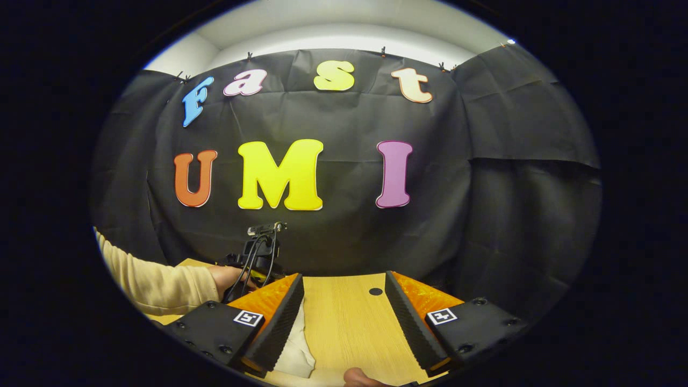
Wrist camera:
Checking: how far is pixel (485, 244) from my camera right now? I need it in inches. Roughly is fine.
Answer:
About 23 inches
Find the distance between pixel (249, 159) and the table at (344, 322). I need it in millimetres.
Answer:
About 798 millimetres
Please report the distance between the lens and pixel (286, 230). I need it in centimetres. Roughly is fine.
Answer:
About 70 centimetres
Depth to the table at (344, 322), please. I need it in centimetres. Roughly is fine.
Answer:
About 41 centimetres
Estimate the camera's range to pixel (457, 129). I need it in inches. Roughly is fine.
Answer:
About 27 inches
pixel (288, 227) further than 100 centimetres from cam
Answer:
No
